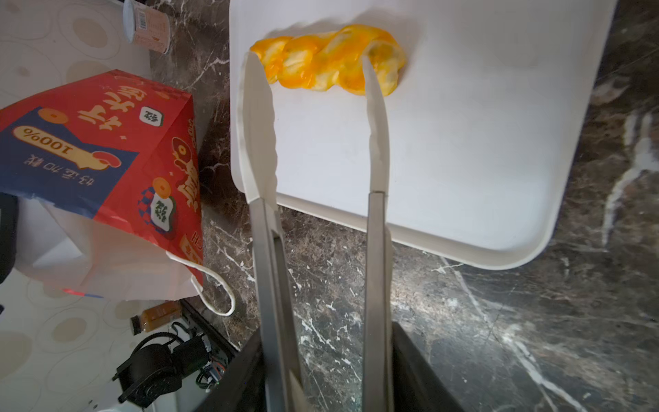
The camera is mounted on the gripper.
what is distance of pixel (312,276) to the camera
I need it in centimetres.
Estimated at 29.8 centimetres.
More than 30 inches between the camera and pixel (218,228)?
no
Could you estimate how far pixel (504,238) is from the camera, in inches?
Its depth is about 6.5 inches.
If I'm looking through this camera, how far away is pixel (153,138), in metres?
Roughly 0.317 metres.
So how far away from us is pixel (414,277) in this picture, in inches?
Looks like 8.4 inches.
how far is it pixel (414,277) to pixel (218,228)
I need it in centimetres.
Best guess: 38.1 centimetres.
